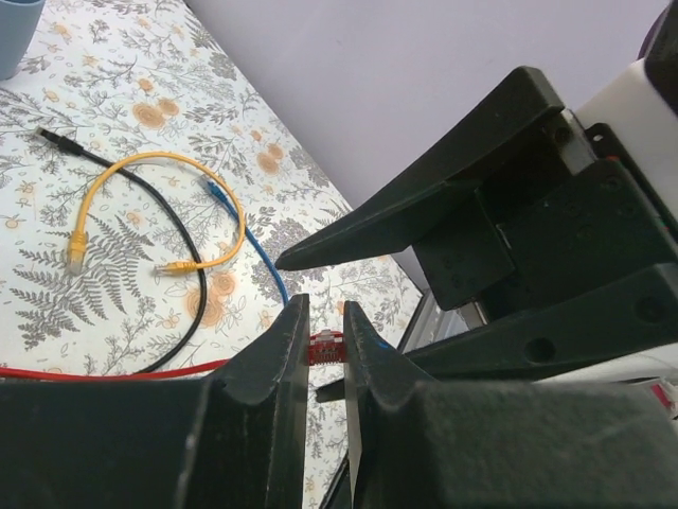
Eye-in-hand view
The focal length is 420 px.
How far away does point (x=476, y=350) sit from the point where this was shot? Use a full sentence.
Seen from the camera, point (x=476, y=350) lies at a depth of 5.5 in.

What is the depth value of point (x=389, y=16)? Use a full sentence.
In this image, the depth of point (x=389, y=16) is roughly 24.7 in.

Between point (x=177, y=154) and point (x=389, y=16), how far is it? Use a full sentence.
From point (x=389, y=16) to point (x=177, y=154) it is 15.0 in.

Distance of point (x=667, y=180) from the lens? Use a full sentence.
Relative to the camera, point (x=667, y=180) sits at a depth of 4.9 in.

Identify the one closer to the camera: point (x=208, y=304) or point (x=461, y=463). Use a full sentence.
Of point (x=208, y=304) and point (x=461, y=463), the shallower in depth is point (x=461, y=463).

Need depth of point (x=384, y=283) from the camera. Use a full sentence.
Relative to the camera, point (x=384, y=283) sits at a depth of 27.5 in.

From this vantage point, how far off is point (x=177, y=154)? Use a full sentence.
Relative to the camera, point (x=177, y=154) sits at a depth of 20.9 in.

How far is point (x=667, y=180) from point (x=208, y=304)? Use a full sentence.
The direct distance between point (x=667, y=180) and point (x=208, y=304) works out to 16.2 in.

